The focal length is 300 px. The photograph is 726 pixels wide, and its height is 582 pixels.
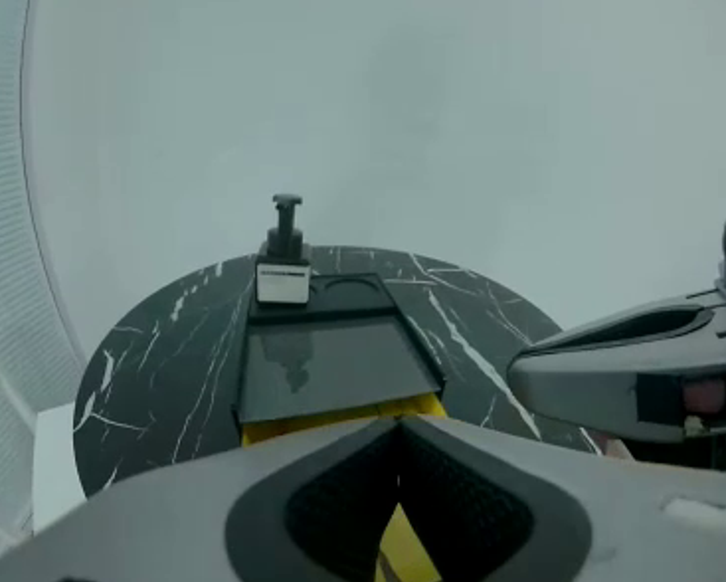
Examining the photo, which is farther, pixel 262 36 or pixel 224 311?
pixel 262 36

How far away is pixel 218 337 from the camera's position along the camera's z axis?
458 millimetres

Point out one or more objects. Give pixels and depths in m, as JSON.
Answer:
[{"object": "black-topped white pump bottle", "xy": [285, 248], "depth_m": 0.377}]

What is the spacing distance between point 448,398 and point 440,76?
79.5cm

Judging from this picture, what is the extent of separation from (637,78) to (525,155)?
0.50m

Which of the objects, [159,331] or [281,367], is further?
[159,331]

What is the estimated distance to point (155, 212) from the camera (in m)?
0.83

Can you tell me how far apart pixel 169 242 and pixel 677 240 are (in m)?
1.76

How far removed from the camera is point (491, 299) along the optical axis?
2.004ft

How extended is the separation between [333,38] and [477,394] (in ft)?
2.95

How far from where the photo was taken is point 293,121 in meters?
0.75

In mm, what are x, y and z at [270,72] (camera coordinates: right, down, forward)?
(-272, -591, 689)

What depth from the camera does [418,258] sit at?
2.687 feet

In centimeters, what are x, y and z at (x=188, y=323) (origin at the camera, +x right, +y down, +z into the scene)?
(-29.8, 5.9, 48.5)

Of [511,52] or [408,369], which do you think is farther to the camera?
[511,52]

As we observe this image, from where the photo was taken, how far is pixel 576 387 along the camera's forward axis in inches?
3.35

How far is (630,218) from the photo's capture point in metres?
0.75

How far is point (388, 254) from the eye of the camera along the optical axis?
0.83 meters
